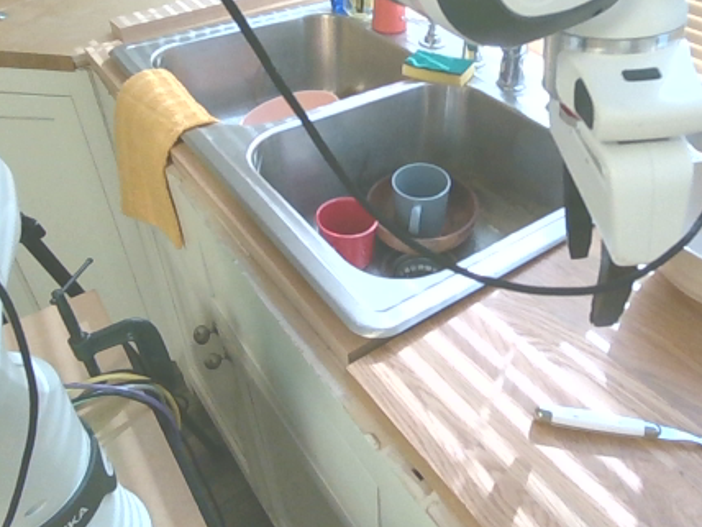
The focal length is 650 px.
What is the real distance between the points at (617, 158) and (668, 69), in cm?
6.1
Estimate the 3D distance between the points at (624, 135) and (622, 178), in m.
0.02
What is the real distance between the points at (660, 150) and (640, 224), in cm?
4.3
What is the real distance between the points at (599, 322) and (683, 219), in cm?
13.5
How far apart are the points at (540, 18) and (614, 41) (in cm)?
7.4
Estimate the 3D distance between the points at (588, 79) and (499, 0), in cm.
8.7
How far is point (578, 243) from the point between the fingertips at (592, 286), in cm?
4.2
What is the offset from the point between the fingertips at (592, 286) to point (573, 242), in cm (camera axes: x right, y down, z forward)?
-0.9, -3.4, 2.6
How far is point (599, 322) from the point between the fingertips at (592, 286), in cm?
4.8
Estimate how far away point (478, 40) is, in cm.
33.9
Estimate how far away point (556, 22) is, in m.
0.33
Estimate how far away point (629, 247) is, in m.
0.38
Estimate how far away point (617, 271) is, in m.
0.44
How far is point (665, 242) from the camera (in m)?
0.38
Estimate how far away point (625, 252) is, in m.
0.38
